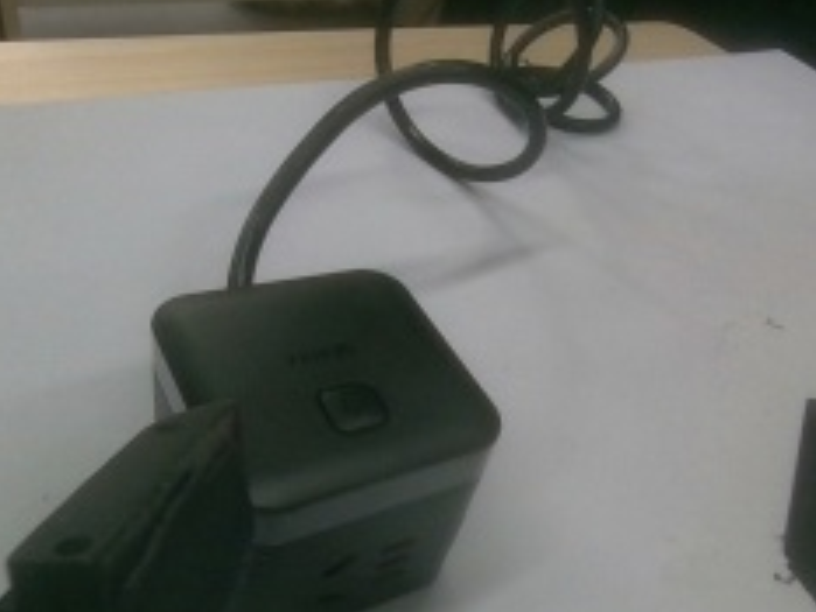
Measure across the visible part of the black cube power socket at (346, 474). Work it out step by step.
Real size: about 7.7 cm
Edge pixels: (288, 280), (383, 598)
Size in pixels = sqrt((383 - 288)^2 + (598 - 280)^2) = 332 px
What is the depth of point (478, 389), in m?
0.164
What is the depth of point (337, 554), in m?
0.156
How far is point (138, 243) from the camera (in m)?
0.256
